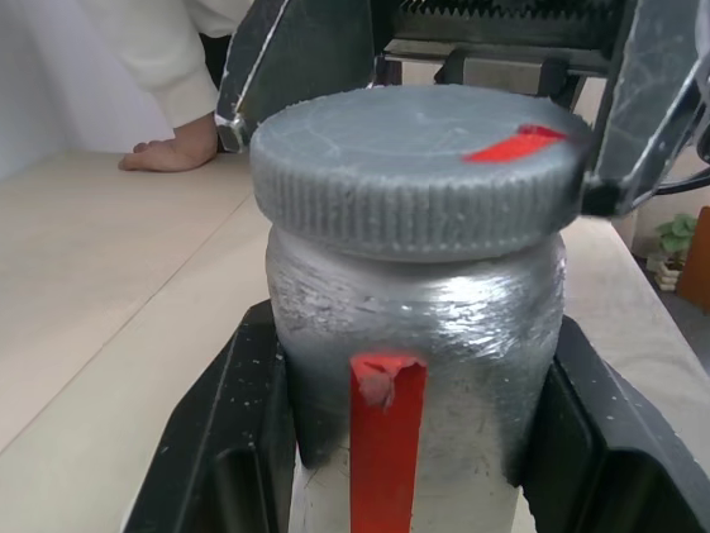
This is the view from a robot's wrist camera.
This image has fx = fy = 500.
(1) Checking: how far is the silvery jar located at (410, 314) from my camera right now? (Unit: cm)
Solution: Estimated at 5.8 cm.
